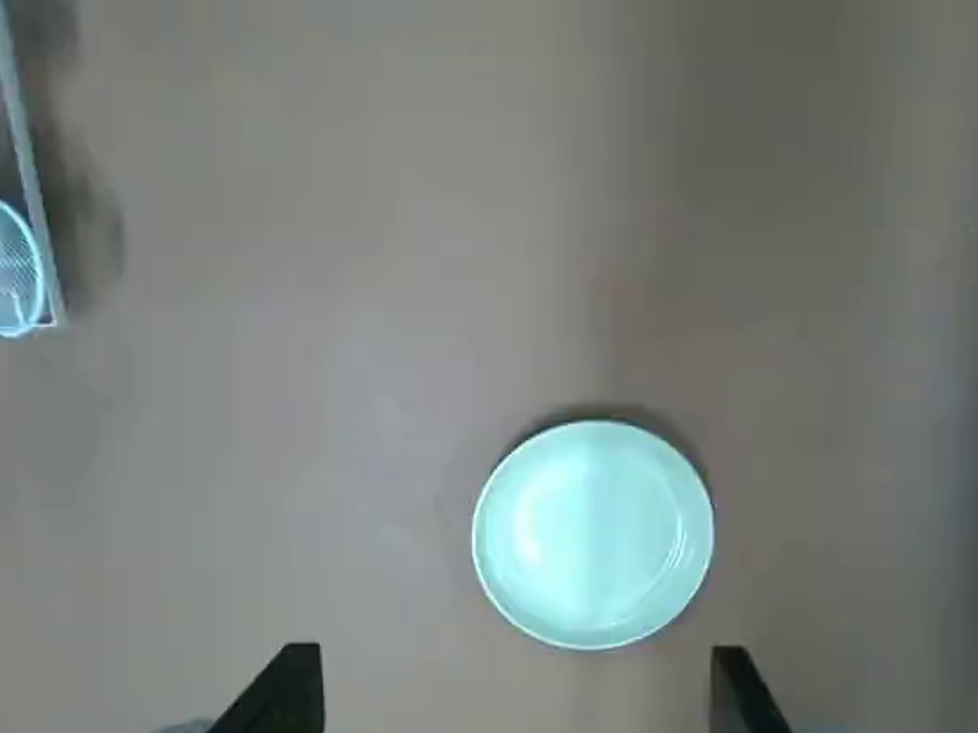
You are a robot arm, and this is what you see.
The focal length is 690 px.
The green IKEA plate is at a depth of 23.1 inches.
The green IKEA plate has a width of 7.9 inches.
